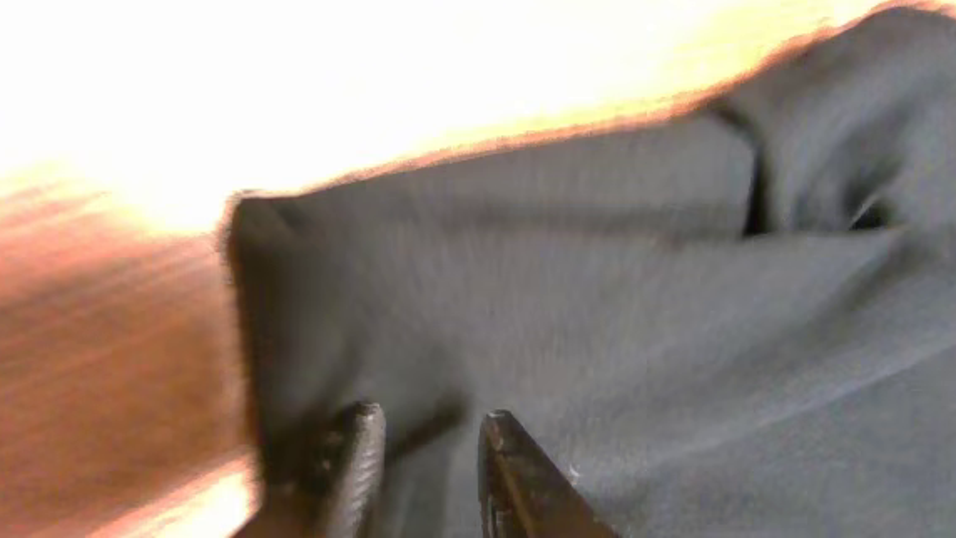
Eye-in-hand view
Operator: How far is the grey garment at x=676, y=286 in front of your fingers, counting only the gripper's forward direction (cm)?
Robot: 5.3 cm.
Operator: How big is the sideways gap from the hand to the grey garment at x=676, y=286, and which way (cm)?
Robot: 6.5 cm to the right.
